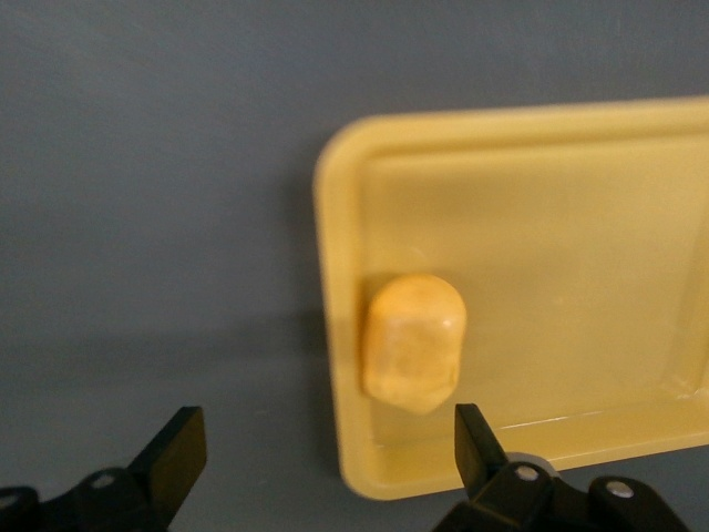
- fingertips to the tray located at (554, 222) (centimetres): 20
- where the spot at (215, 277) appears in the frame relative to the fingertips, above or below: above
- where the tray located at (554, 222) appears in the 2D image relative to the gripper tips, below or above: above
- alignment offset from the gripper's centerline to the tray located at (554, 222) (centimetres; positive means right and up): (14, 8)
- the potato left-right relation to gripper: right
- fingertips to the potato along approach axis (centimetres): 8
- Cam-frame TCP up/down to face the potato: up
